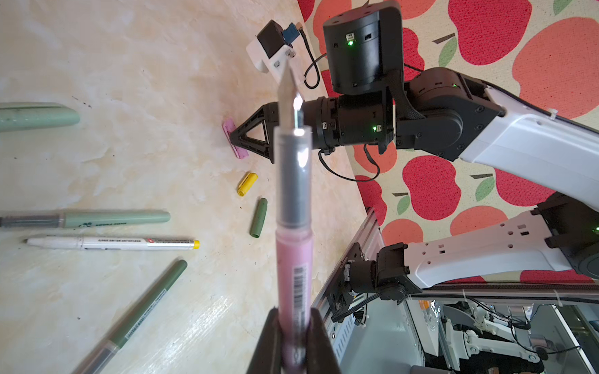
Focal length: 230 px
At what distance from the camera does point <224, 170> appear? [inches]
12.4 inches
am i right that point <417, 347> is further from camera than the barcode @ <299, 285>
Reply YES or NO.
YES
Could you work out the distance between point <67, 37> and the pink pen @ <294, 257>? [inches]
11.6 inches
